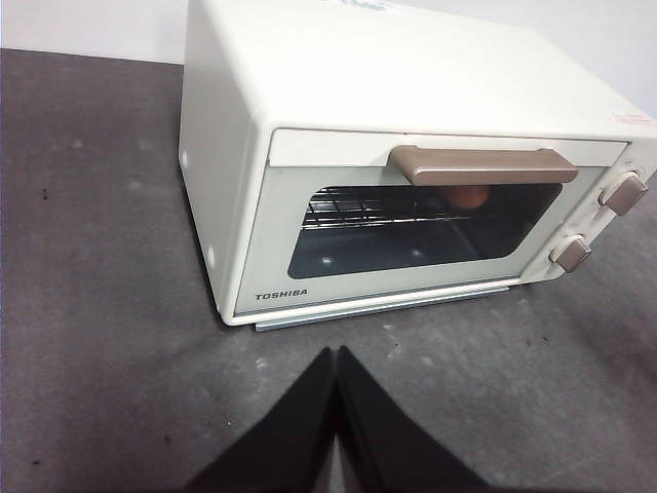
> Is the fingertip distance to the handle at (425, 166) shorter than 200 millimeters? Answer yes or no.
Yes.
